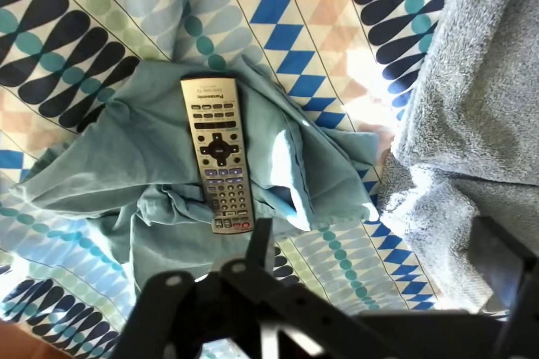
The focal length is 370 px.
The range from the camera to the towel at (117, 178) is 0.339 m.
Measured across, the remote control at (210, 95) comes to 0.049 m.
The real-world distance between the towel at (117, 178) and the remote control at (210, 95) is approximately 0.116 m.
